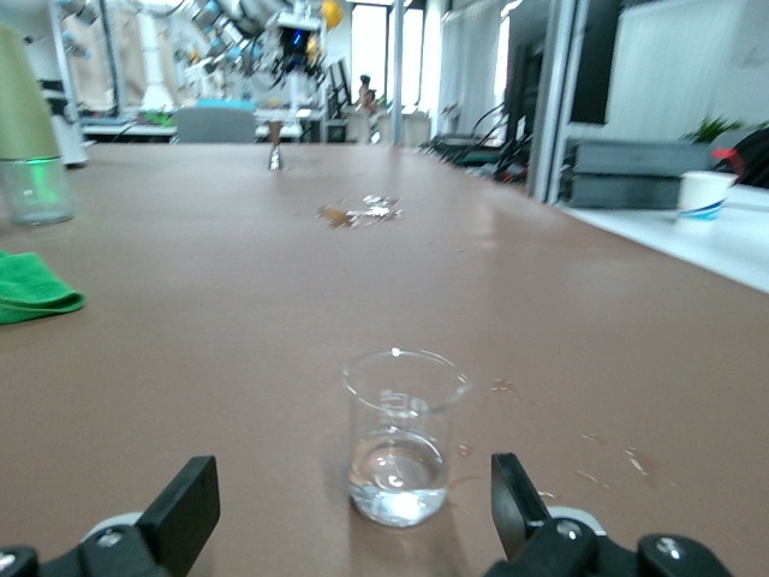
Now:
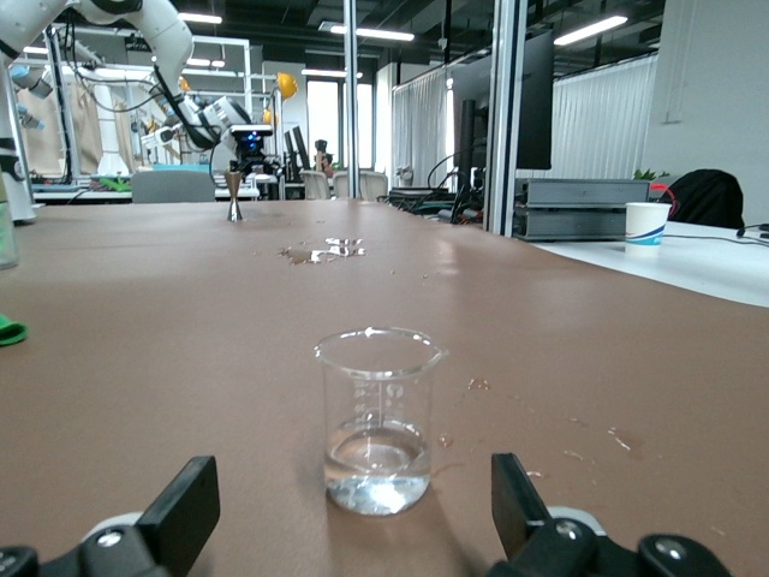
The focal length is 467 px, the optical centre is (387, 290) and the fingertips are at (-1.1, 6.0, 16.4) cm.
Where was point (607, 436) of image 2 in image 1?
[624, 457]
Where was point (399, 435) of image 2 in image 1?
[421, 449]
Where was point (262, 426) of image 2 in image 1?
[294, 419]
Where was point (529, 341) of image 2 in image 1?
[559, 338]
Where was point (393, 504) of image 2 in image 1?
[411, 516]
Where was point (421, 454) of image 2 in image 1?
[439, 475]
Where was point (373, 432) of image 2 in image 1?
[396, 442]
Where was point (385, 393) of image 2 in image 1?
[410, 407]
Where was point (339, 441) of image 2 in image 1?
[363, 452]
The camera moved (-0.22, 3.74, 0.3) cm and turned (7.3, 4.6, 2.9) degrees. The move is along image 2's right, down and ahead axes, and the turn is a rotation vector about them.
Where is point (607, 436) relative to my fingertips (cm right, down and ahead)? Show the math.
In image 1: (624, 457)
Lens distortion: small
Without the rotation = (624, 457) rotated by (-7.3, -4.6, -2.9) degrees = (599, 508)
Shift in y = 508 - 436 = 72 px
Pixels from centre = 508 - 290 = 218 px
Depth = (focal length * move down - pixels from centre * move ahead) / shift = (467 * 3.74 - 218 * 0.3) / 72 = (1746.58 - 65.4) / 72 = 1681.18 / 72 = 23.3 cm
Right of the camera ~ 11.1 cm
Down from the camera ~ 7.4 cm
From the fingertips = (right, down, depth) - fingertips = (11.1, 7.4, 23.3) - (-1.1, 6.0, 16.4) = (12.2, 1.4, 6.9) cm
Would closing now pinch that exact spot? no
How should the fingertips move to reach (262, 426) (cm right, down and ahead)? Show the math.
In image 1: (294, 419)
Lens distortion: small
Without the rotation = (294, 419) rotated by (-7.3, -4.6, -2.9) degrees = (258, 495)
Shift in y = 495 - 426 = 69 px
Pixels from centre = 495 - 290 = 205 px
Depth = (focal length * move down - pixels from centre * move ahead) / shift = (467 * 3.74 - 205 * 0.3) / 69 = (1746.58 - 61.5) / 69 = 1685.08 / 69 = 24.4 cm
Right of the camera = (x - centre x) * depth / focal length = (262 - 387) * 24.4 / 467 = -6.5 cm
Down from the camera = (y - centre y) * depth / focal length = (426 - 290) * 24.4 / 467 = 7.1 cm
From the fingertips = (right, down, depth) - fingertips = (-6.5, 7.1, 24.4) - (-1.1, 6.0, 16.4) = (-5.4, 1.1, 8.0) cm
Would closing now pinch that exact spot? no
